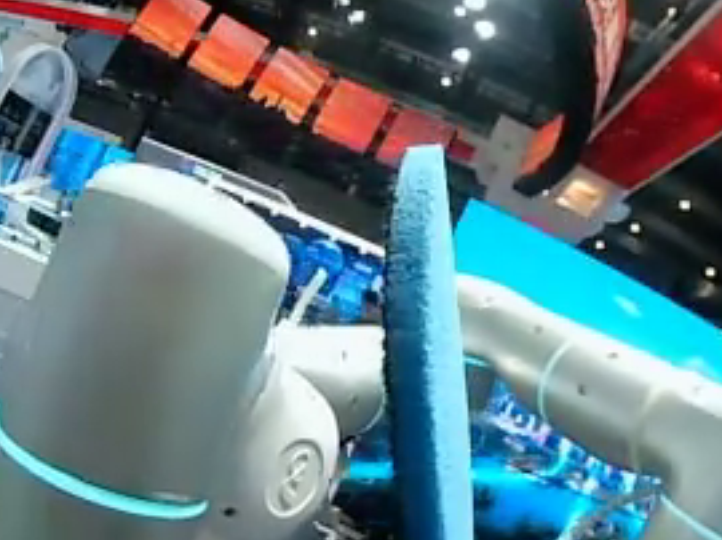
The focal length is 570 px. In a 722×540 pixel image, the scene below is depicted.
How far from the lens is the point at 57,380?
0.547 feet

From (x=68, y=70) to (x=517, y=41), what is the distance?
474.1cm

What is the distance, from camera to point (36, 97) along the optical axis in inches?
199.04

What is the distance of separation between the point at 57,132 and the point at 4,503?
6449mm

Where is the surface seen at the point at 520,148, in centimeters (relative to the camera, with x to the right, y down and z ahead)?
(200.6, -165.3, 715.9)

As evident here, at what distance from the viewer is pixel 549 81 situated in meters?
6.115

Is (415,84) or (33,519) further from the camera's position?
(415,84)

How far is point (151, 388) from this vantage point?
17.2cm

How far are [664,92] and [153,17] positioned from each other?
616.2cm

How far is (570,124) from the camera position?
19.534 feet

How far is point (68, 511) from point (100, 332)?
59 millimetres

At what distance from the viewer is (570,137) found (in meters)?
6.092

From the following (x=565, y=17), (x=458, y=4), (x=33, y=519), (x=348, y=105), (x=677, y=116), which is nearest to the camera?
(x=33, y=519)

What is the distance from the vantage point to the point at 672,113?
16.952 ft

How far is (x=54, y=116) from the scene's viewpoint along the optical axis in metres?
5.350

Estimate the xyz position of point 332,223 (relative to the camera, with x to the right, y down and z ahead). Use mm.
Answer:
(-370, -607, 7313)

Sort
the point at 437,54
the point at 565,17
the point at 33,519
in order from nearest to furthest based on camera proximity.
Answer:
the point at 33,519 → the point at 565,17 → the point at 437,54

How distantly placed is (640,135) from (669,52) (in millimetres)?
1295

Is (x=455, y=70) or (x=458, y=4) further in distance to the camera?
(x=455, y=70)

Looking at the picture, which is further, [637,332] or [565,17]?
[565,17]

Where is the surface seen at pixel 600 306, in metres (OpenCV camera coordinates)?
(0.976, 0.128, 2.181)

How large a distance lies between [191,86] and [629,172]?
5668 millimetres

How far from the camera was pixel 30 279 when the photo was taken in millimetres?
4654
